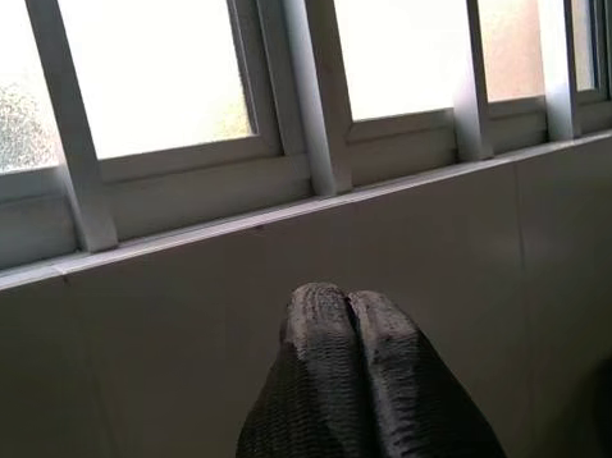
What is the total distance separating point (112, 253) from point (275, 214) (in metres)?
0.110

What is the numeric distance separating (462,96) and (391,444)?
0.529 metres

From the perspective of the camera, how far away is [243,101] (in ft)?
1.417

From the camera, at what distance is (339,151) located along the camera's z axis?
16.89 inches

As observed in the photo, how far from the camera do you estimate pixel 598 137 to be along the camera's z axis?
58.5 centimetres

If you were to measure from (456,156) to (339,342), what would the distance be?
51.7 centimetres

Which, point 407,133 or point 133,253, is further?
point 407,133

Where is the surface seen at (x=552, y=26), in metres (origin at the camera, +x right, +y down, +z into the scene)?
(0.299, -0.246, 0.634)

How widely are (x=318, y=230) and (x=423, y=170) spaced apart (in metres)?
0.213

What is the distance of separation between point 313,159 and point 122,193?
15.8 cm

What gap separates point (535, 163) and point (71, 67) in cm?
40.1

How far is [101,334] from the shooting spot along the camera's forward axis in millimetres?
268

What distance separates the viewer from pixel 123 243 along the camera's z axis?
0.343m

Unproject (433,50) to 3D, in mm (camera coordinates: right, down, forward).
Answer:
(134, -188, 553)

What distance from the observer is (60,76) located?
30.9cm

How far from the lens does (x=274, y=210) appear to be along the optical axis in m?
0.380

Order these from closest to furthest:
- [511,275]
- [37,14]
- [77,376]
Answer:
[77,376] < [37,14] < [511,275]

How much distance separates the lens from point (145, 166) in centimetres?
37.3

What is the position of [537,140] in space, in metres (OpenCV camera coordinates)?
(0.285, -0.110, 0.640)

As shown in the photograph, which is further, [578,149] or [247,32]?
[578,149]

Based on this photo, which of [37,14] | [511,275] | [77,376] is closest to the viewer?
[77,376]

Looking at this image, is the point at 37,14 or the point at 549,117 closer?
the point at 37,14

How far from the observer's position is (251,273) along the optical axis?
1.043ft
